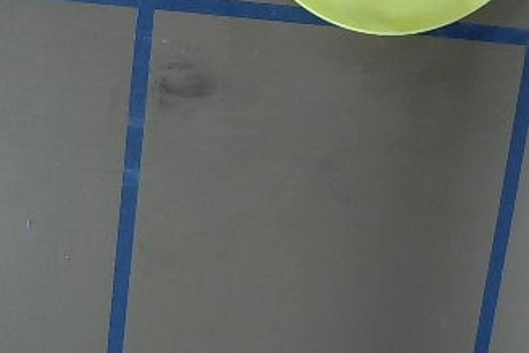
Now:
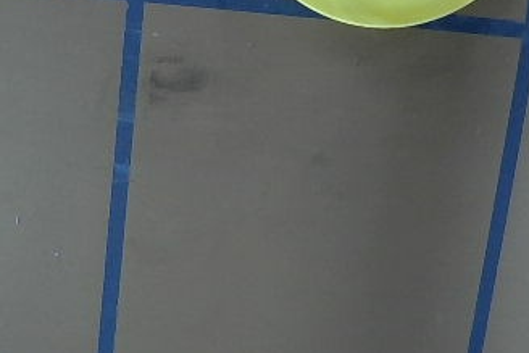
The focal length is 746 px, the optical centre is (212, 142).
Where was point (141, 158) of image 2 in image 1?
[150, 163]
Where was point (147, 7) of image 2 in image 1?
[157, 14]
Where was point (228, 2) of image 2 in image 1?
[236, 9]
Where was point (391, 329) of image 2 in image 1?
[396, 333]
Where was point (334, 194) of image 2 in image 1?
[341, 198]
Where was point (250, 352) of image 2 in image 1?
out of view
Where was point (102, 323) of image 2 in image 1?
[111, 325]
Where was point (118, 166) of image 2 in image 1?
[128, 171]
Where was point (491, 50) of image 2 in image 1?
[495, 57]
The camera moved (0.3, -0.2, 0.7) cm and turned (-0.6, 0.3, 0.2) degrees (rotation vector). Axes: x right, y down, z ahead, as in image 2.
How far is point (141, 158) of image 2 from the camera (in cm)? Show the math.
In image 1: (150, 163)
Lens distortion: small
Without the rotation = (150, 163) rotated by (0.6, -0.3, -0.2) degrees = (146, 155)
Disparity in x = 146 − 141 = 5 px, too small to triangulate
Depth ≈ 44.3 cm
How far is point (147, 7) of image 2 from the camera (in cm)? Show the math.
In image 1: (157, 14)
Lens distortion: small
Without the rotation = (157, 14) rotated by (0.6, -0.3, -0.2) degrees = (153, 6)
Disparity in x = 153 − 147 = 6 px, too small to triangulate
Depth ≈ 42.7 cm
